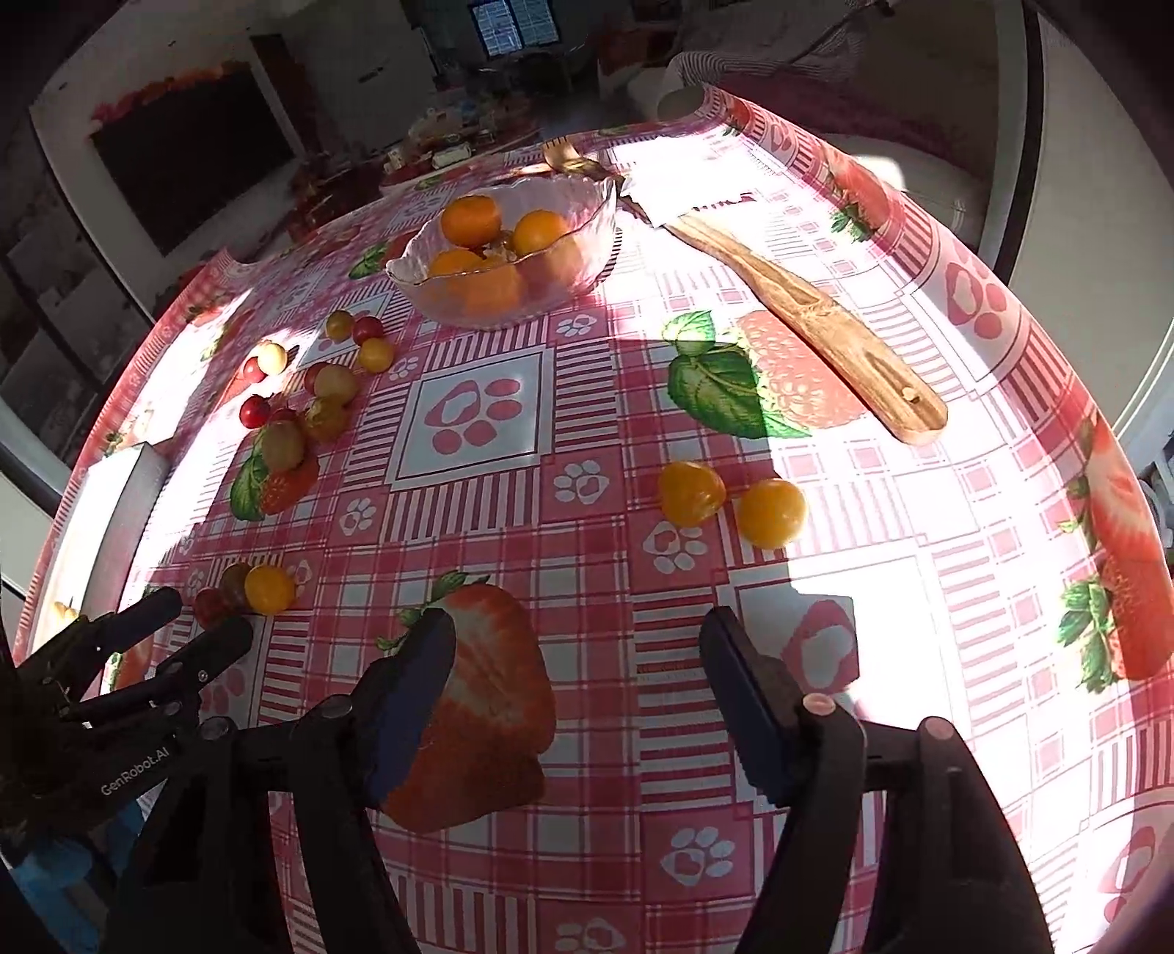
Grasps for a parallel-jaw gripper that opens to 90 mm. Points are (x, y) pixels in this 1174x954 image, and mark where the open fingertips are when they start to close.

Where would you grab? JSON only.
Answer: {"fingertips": [[682, 455], [701, 560]]}

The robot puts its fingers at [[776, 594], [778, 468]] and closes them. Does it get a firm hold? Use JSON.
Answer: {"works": true}

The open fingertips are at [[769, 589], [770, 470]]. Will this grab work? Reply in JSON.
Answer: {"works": true}

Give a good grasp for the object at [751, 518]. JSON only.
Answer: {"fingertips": [[759, 586], [774, 474]]}

